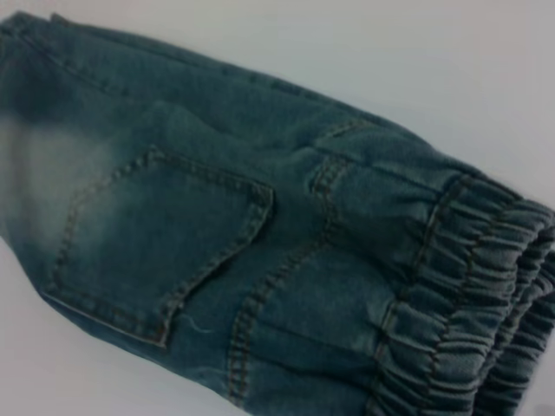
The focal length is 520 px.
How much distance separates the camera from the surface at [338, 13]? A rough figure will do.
Around 39 cm.
